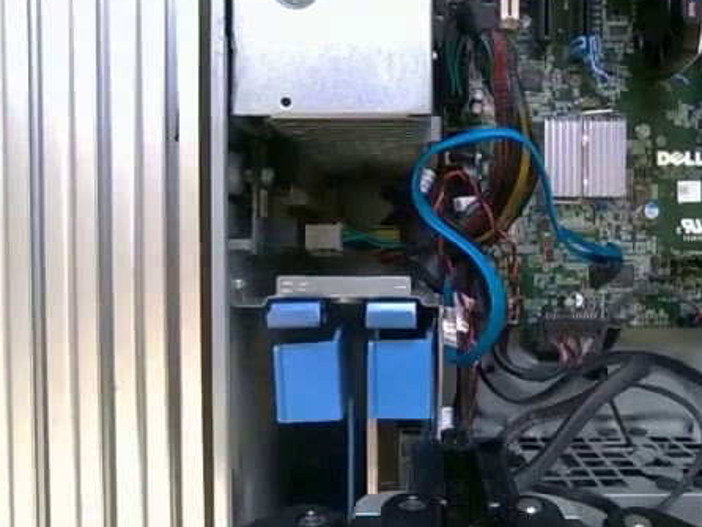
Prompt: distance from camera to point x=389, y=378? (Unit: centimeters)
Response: Point x=389, y=378 sits about 20.3 centimeters away.

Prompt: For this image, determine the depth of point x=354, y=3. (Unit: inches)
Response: Close to 7.7 inches.

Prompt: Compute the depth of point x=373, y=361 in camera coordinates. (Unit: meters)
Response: About 0.202 meters.

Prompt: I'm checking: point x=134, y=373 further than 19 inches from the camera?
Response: Nope.

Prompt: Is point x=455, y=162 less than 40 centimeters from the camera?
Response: Yep.

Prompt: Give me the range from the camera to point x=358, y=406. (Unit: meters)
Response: Approximately 0.226 meters.

